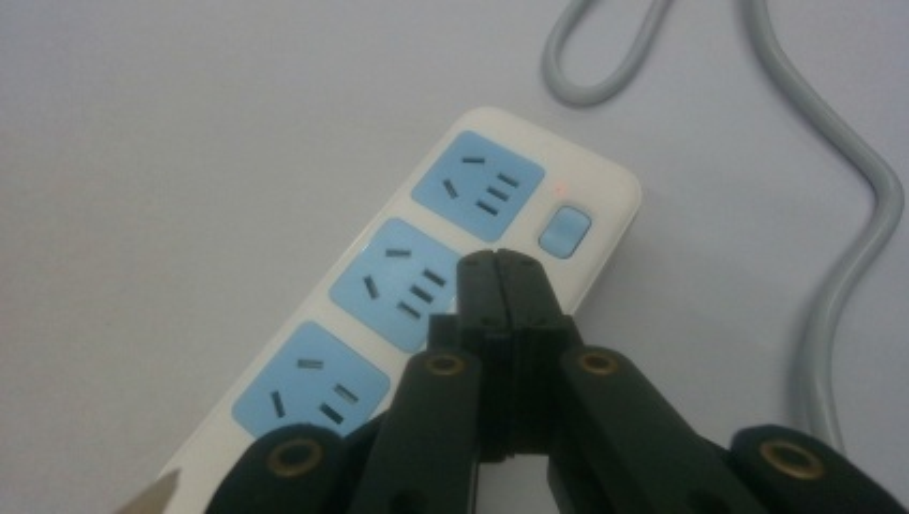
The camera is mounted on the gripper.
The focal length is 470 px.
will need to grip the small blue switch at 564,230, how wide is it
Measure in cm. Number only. 1.1
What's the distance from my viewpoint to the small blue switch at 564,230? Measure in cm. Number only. 14.6
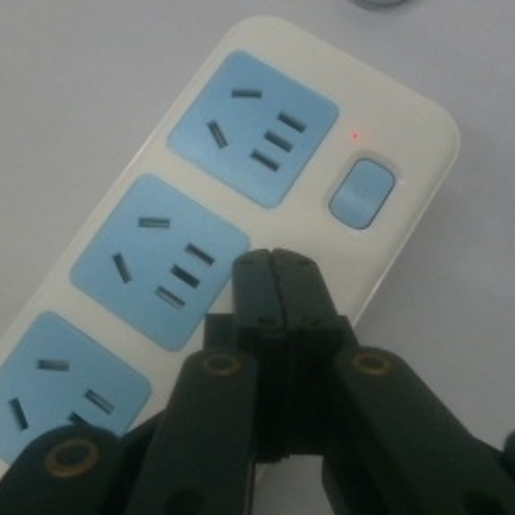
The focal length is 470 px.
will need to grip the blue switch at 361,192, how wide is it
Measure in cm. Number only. 1.1
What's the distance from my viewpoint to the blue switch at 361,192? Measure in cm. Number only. 11.6
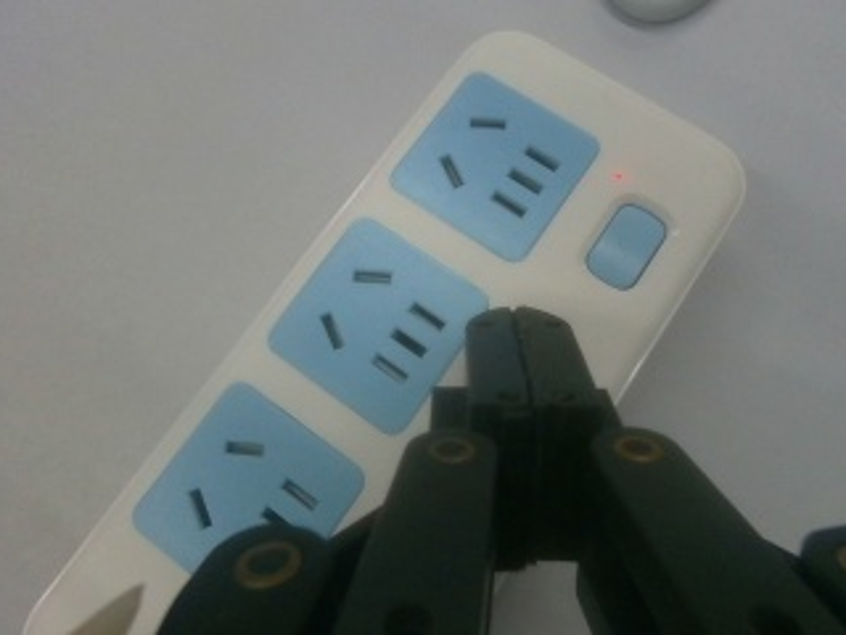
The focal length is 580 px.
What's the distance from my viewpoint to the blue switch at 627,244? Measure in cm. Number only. 11.7
